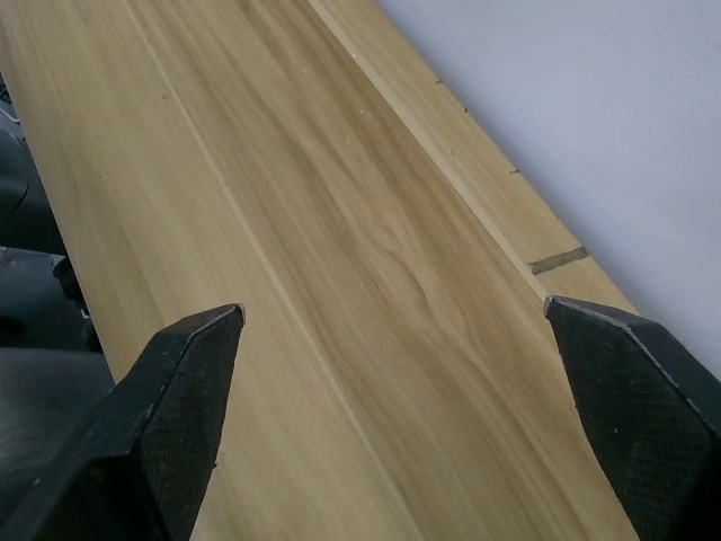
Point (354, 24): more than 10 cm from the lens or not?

yes

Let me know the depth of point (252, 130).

27.0 cm

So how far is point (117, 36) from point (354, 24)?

16.2 cm

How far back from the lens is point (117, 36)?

29.1 cm

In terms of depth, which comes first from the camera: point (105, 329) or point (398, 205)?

point (105, 329)

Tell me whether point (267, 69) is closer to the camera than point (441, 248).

no

